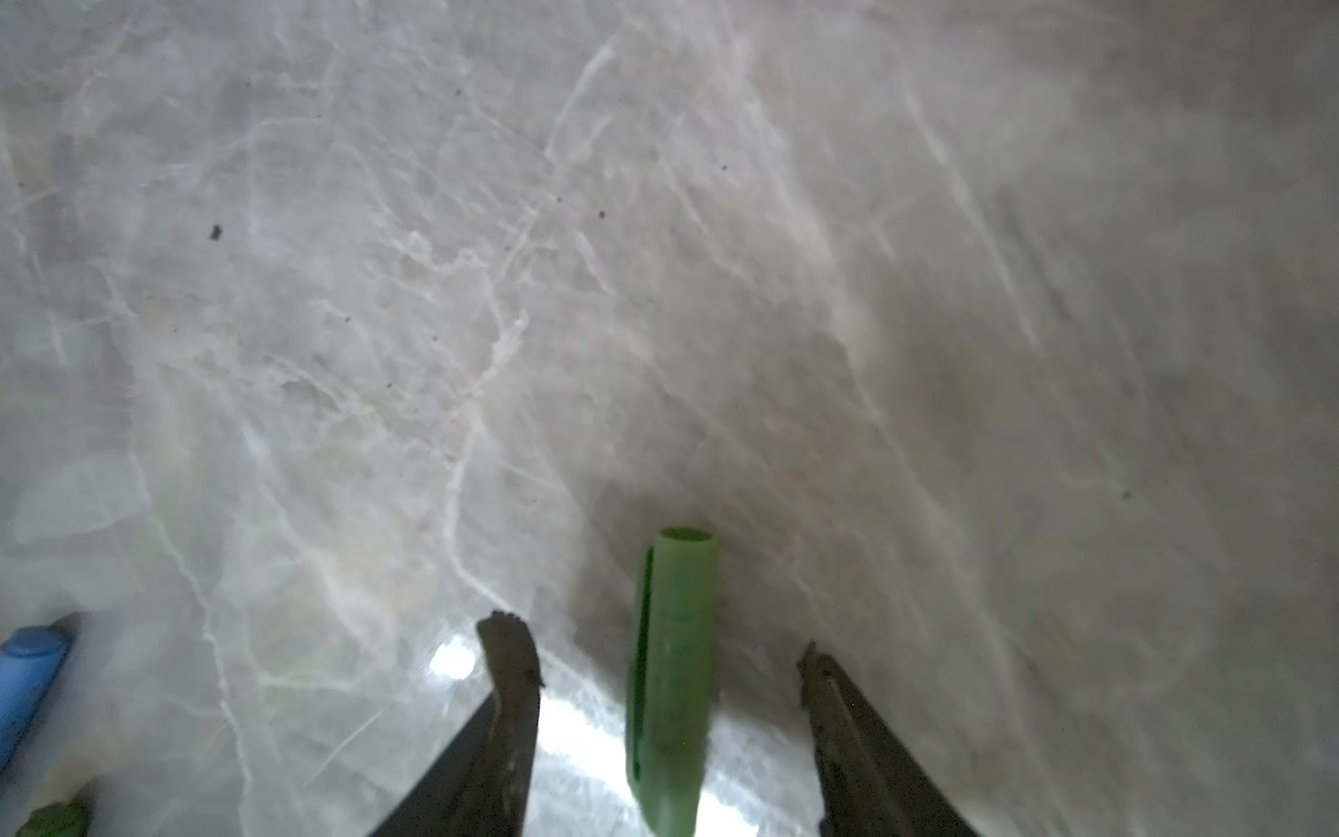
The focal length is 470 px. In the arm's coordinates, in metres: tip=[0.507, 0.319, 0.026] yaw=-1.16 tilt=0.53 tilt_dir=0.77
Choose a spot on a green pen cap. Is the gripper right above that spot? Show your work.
Green pen cap: at (676, 585)
Spot straight below the gripper: (664, 683)
Error right in the picture ≈ 0.003 m
Error up in the picture ≈ 0.018 m
Picture right, in the arm's axes = (cos(yaw), sin(yaw)) = (cos(-1.16), sin(-1.16)) = (0.399, -0.917)
Picture up, in the arm's axes = (-sin(yaw), cos(yaw)) = (0.917, 0.399)
Move = error right × picture right + error up × picture up = 0.003 × (0.399, -0.917) + 0.018 × (0.917, 0.399) = (0.018, 0.004) m
Target = tip + move = (0.507, 0.319) + (0.018, 0.004) = (0.525, 0.323) m
Length of the move = √(0.018² + 0.004²) = 0.018 m
Lined up (within 0.02 m)? 0.018 < 0.02, so yes
